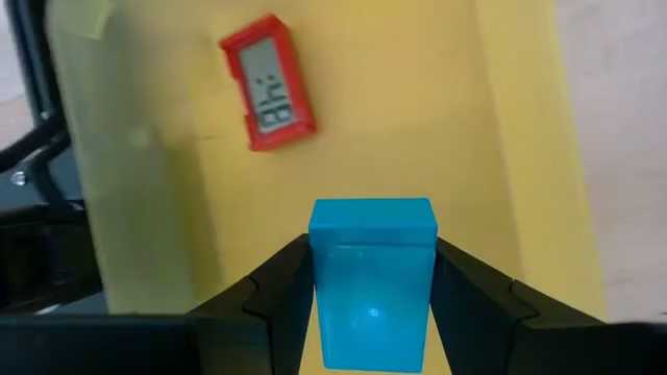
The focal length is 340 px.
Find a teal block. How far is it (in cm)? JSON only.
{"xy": [372, 276], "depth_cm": 9.6}
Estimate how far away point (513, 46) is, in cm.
15.2
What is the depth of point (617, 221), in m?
0.15
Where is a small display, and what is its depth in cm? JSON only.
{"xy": [269, 80], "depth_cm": 17.5}
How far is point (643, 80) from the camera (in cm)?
13.9
